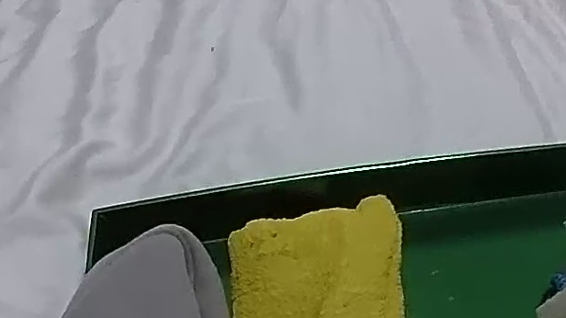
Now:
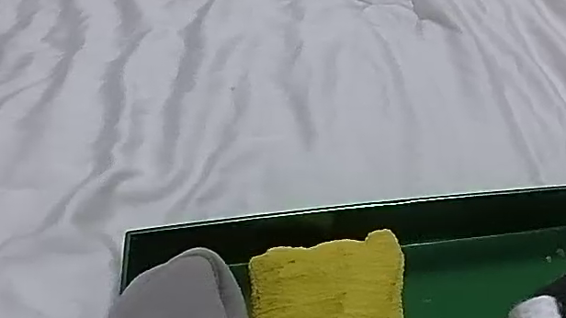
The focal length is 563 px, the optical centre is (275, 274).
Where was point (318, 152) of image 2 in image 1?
[307, 111]
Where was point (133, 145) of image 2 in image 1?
[105, 115]
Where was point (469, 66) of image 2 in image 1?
[472, 16]
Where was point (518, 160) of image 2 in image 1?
[529, 114]
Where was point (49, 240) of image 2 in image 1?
[15, 223]
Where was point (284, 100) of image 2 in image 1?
[269, 59]
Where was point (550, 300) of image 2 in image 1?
moved
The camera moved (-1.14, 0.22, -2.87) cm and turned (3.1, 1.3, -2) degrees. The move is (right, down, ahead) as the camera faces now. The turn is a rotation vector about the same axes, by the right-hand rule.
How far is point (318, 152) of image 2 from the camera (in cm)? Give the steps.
Match in image 1: (307, 111)
Lens distortion: small
Without the rotation = (307, 111) rotated by (-3.1, -1.3, 2) degrees = (299, 145)
Disparity in x = 299 - 318 = -19 px
Pixels from centre = 299 - 275 = 24 px
Depth = (focal length × move right - pixels from centre × move ahead) / disparity = (563 × (-1.14) - 24 × (-2.87)) / (-19) = (-641.82 - (-68.88)) / (-19) = -572.94 / (-19) = 30.2 cm
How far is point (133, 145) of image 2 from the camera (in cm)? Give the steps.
Match in image 1: (105, 115)
Lens distortion: too large to triangulate
Depth ≈ 30.8 cm
